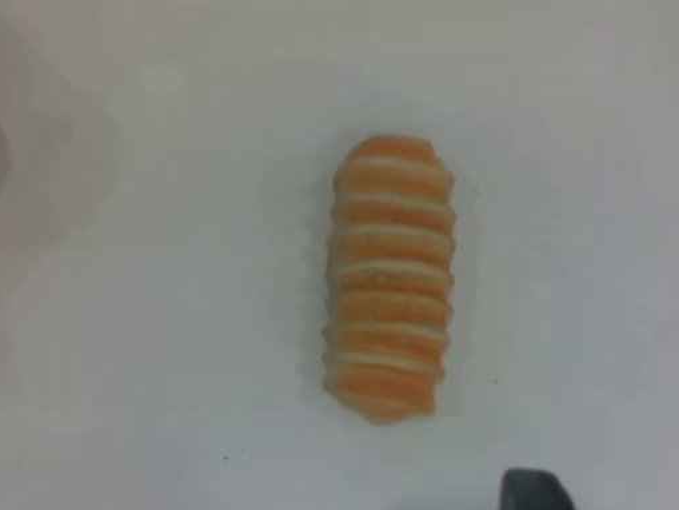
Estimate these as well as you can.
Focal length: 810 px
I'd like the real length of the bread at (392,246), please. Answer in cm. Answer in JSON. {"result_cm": 14.7}
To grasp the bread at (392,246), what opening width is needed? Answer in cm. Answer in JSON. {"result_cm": 6.2}
